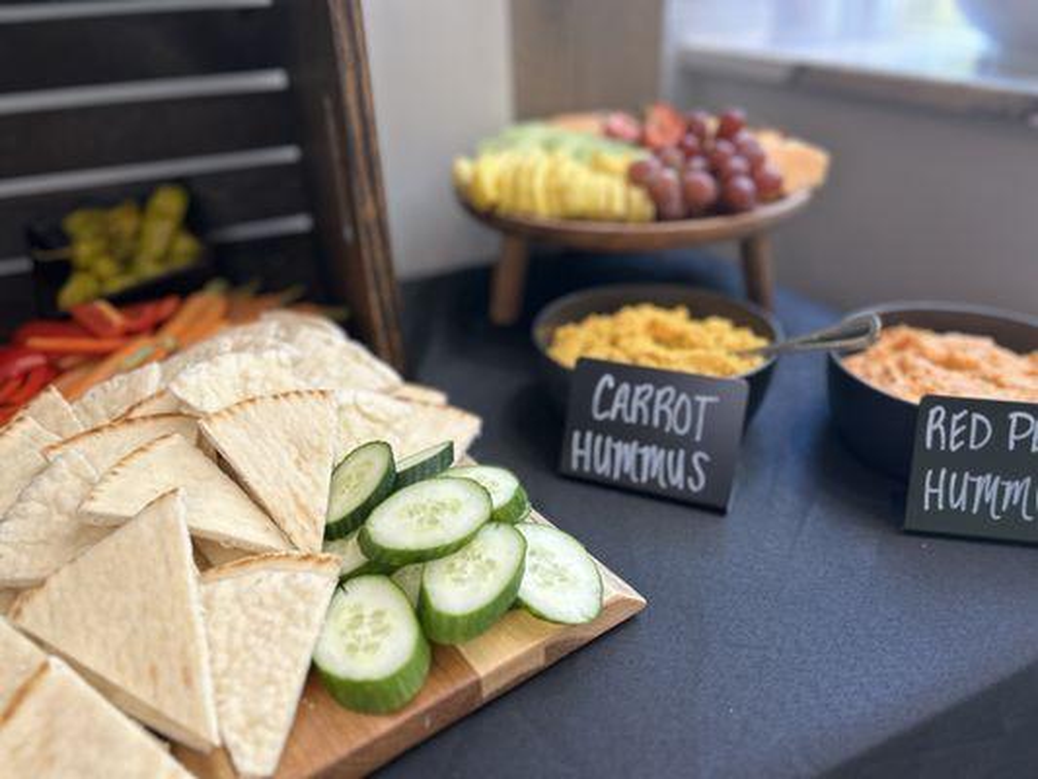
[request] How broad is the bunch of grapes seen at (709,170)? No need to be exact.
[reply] 12 cm
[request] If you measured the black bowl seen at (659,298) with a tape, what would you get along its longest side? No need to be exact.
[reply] 20 cm
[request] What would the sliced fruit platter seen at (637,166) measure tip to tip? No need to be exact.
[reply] 32 cm
